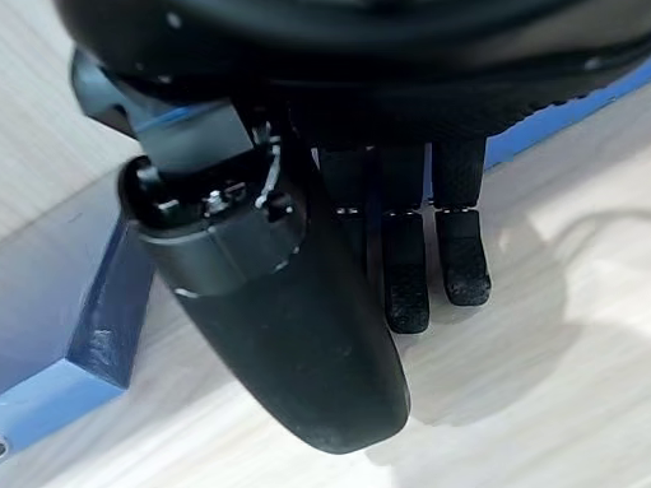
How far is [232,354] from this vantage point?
72 mm

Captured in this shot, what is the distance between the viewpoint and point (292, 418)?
0.082 m

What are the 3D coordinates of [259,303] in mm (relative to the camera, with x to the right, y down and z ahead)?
(-11, 10, 65)

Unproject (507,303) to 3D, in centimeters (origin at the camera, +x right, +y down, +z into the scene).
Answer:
(6.8, 2.2, 14.2)

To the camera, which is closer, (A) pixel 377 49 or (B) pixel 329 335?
(A) pixel 377 49

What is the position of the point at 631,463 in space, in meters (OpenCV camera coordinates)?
(0.085, 0.061, 0.103)

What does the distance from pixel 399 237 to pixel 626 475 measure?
9.5 cm

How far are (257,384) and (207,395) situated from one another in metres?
0.124

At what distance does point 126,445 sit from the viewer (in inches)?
7.44

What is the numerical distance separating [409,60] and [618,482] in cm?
12.5

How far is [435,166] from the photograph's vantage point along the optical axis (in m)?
0.135

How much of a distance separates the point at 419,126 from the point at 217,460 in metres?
0.153

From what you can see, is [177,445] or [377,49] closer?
[377,49]

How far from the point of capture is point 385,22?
0.045m

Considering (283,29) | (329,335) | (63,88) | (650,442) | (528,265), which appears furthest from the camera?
(63,88)

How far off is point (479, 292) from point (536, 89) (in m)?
0.081

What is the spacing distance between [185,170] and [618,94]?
0.201m

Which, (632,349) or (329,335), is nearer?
(329,335)

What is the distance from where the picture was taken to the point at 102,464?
0.618 ft

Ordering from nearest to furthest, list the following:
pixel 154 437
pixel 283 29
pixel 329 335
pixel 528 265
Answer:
pixel 283 29
pixel 329 335
pixel 528 265
pixel 154 437

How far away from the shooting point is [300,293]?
2.63 inches

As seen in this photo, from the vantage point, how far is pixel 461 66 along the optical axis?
0.050 metres

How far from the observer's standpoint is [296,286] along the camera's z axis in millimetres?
66
